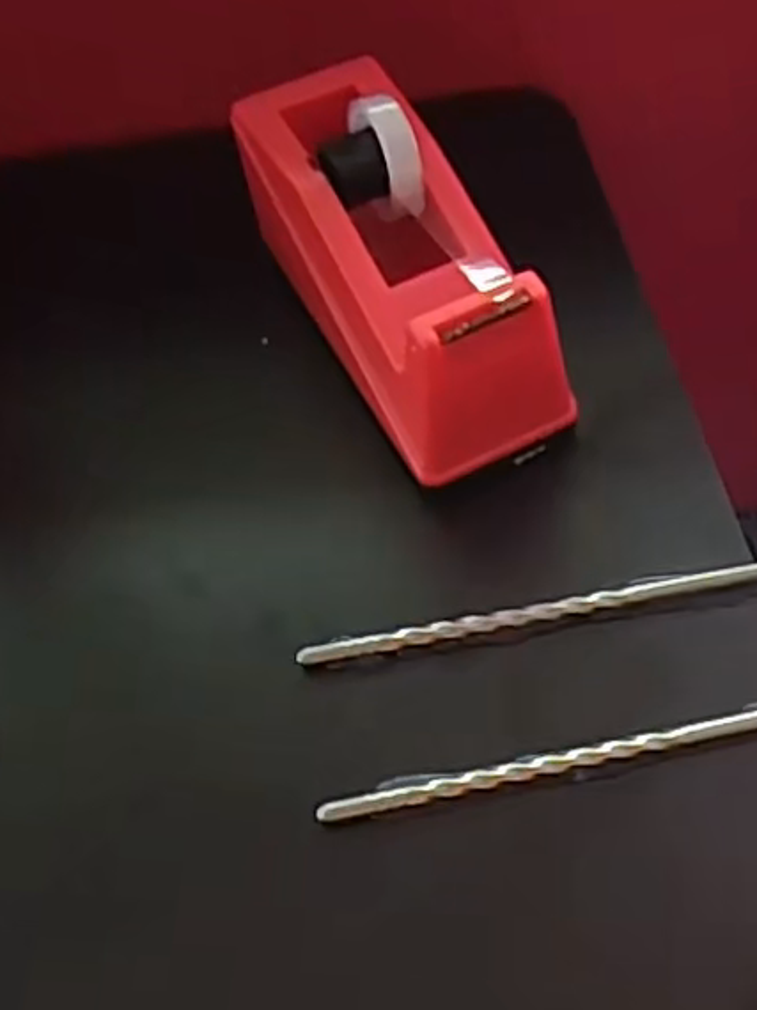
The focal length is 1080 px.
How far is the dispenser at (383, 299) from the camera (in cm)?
37.1
